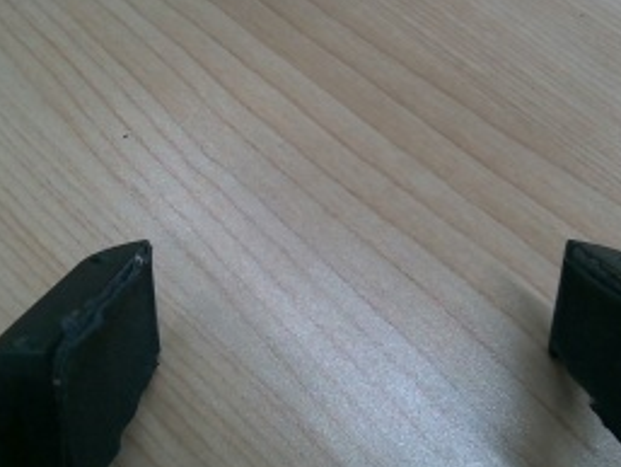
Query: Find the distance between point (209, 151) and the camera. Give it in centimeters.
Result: 12.7 cm.
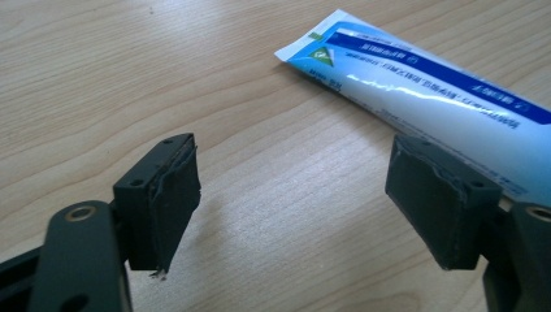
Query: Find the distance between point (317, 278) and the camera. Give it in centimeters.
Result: 11.6 cm.
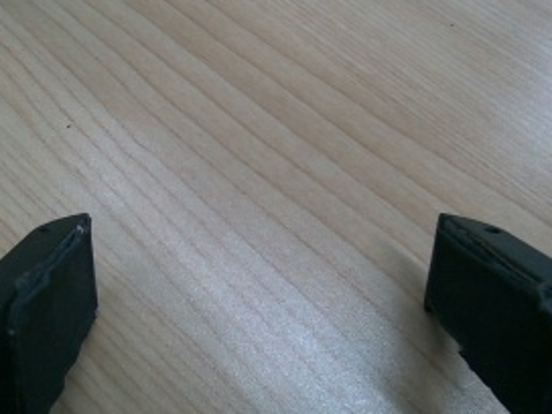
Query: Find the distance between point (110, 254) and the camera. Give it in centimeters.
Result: 10.5 cm.
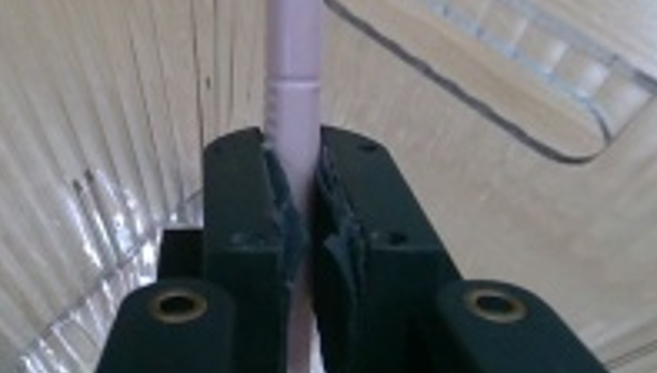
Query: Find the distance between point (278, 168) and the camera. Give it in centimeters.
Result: 9.2 cm.
